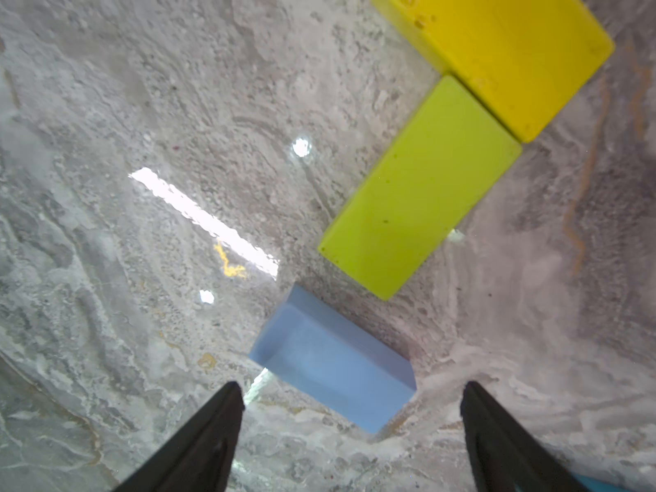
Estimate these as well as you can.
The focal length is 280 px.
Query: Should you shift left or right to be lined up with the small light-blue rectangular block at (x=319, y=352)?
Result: left
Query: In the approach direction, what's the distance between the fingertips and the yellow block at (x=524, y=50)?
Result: about 2.2cm
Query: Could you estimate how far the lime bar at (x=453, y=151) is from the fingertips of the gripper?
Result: about 8.2cm
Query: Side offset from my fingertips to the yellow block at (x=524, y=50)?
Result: 4.4cm right
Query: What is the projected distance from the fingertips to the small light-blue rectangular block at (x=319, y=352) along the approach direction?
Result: about 1.1cm
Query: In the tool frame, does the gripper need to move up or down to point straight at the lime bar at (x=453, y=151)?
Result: up
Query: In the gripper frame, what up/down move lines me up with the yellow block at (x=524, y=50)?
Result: 9.7cm up
